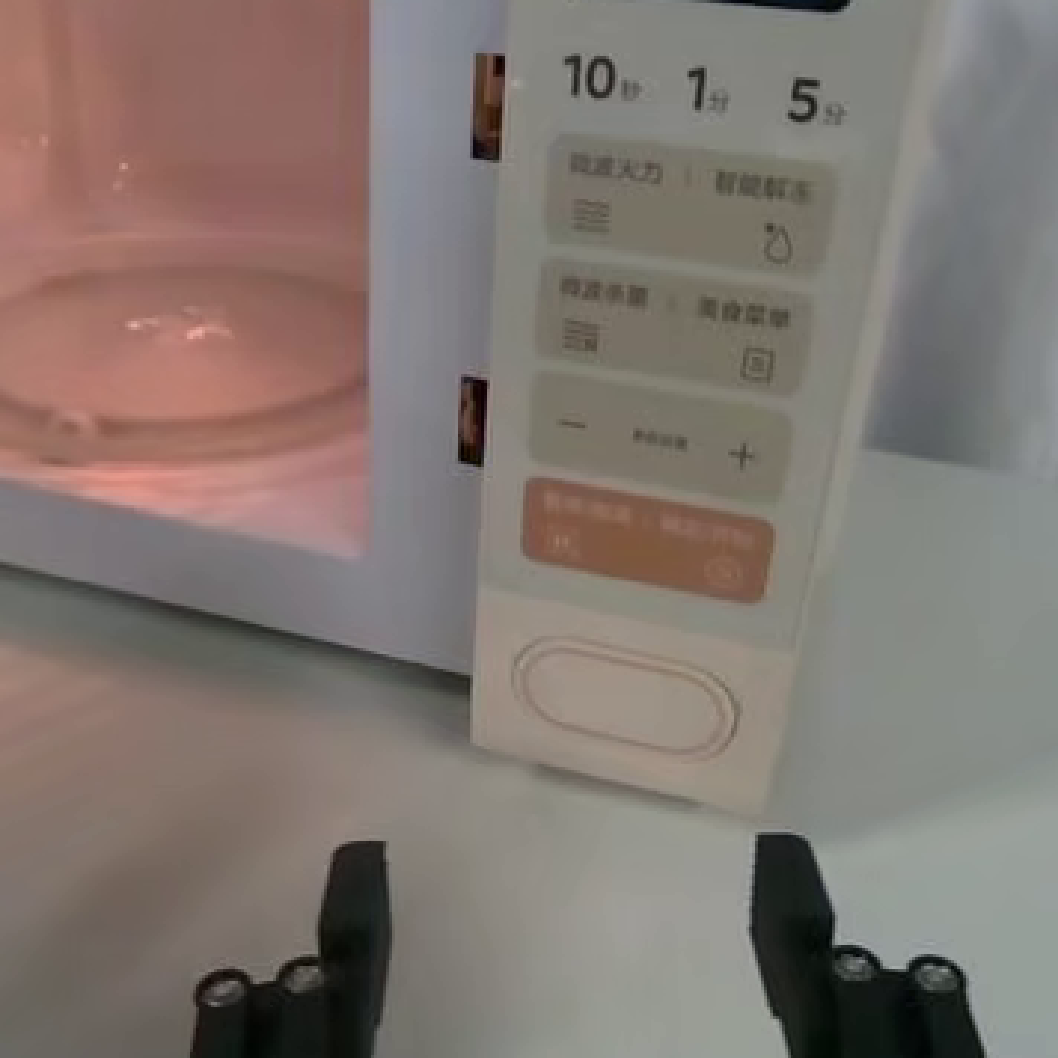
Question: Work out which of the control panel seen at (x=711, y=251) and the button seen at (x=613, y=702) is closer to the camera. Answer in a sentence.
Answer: Checking the control panel seen at (x=711, y=251) against the button seen at (x=613, y=702), the one with less depth is the control panel.

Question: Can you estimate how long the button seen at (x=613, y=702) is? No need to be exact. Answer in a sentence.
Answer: The longest side of the button seen at (x=613, y=702) is approximately 58 millimetres.

